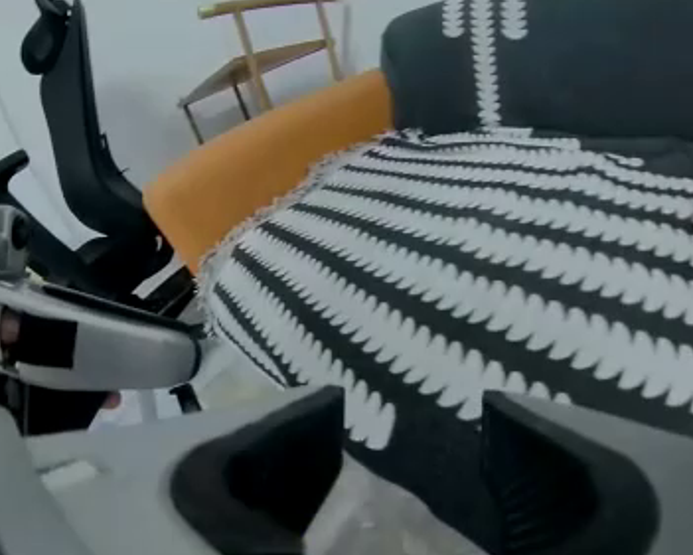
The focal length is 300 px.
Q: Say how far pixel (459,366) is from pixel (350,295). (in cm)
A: 14 cm
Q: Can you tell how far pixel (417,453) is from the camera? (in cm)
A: 20 cm
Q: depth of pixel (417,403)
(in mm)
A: 211 mm
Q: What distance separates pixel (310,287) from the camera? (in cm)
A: 35 cm
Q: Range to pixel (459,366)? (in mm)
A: 210 mm
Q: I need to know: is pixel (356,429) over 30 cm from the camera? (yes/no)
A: no
